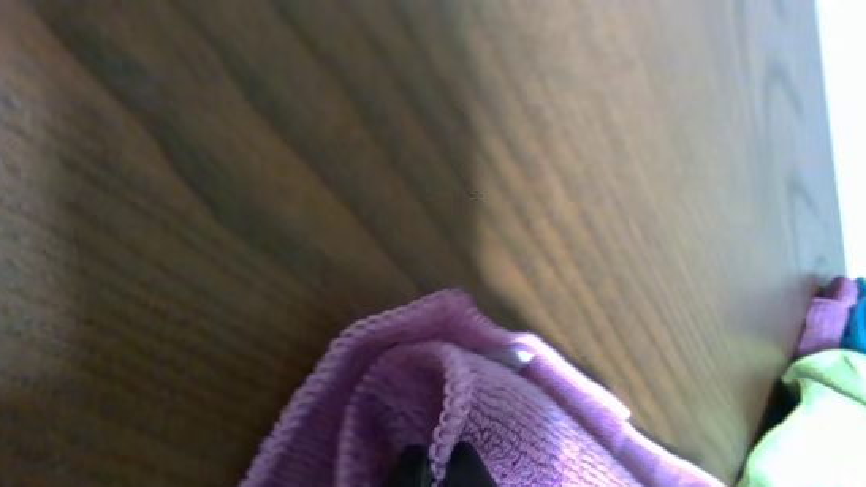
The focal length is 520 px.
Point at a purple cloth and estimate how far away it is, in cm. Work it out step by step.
Position in the image: (831, 305)
Edge pixels: (807, 312), (846, 326)
Apparent size = √((846 − 807)² + (326 − 312)²) = 41 px
Physical size ≈ 3.5 cm
Depth = focal length × physical size / apparent size = 520 × 3.5 / 41 = 44.4 cm
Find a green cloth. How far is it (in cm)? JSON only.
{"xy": [839, 465], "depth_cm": 39.1}
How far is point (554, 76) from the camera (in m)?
0.154
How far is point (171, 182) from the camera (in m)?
0.086
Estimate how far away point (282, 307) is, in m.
0.103
